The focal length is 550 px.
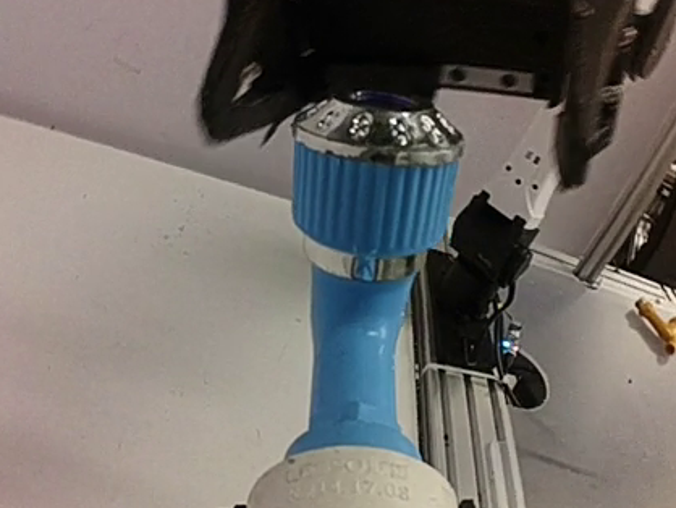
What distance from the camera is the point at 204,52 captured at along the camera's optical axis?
26.72 inches

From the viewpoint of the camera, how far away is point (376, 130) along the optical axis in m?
0.103

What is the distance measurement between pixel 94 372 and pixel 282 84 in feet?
1.166

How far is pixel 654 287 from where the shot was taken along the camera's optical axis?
2.930 feet

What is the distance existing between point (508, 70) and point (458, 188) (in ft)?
1.941

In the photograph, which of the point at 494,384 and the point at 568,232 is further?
the point at 568,232

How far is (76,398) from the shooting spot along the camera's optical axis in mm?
414

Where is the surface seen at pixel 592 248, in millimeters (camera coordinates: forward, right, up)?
(803, 400, 9)

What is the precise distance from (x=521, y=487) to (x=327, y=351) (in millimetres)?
440

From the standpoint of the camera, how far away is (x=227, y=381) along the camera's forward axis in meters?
0.486

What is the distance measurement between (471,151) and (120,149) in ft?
1.664

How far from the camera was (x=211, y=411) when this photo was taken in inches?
17.82

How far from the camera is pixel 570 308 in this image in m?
0.747

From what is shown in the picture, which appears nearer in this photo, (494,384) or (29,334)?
(29,334)

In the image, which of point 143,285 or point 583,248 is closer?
point 143,285

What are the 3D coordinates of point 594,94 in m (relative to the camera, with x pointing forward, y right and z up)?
(0.120, 0.062, 0.039)

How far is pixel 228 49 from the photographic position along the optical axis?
0.494 ft

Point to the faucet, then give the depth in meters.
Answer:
(359, 313), 0.118 meters
